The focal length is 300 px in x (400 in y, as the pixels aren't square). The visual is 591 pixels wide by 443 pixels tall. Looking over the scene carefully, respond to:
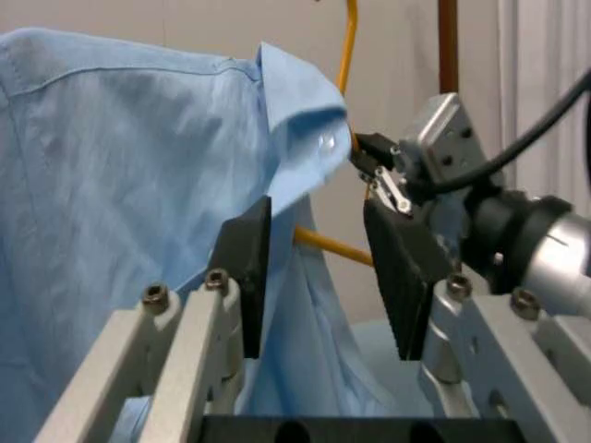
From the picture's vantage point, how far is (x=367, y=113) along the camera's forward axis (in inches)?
33.55

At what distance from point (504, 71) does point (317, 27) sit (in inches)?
27.40

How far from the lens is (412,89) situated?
35.68 inches

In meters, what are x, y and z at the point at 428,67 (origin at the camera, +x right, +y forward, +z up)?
(0.423, 0.925, 0.364)

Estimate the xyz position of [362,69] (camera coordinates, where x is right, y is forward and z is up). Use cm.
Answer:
(19.8, 84.0, 32.5)

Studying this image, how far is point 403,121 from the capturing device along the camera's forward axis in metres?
0.894

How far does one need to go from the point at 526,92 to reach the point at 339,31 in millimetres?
657

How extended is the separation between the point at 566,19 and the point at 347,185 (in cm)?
73.3

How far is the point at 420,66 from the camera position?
0.916 meters

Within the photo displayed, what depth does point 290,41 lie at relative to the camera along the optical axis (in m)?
0.764

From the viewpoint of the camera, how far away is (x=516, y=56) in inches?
38.48

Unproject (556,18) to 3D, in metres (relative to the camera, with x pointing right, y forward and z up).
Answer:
(0.780, 0.876, 0.453)

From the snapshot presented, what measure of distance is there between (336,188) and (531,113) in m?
0.689

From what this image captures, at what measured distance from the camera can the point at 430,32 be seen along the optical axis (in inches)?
36.51

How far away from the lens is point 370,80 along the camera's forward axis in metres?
0.852

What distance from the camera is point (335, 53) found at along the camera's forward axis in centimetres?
81.2

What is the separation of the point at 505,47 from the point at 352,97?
1.995 ft
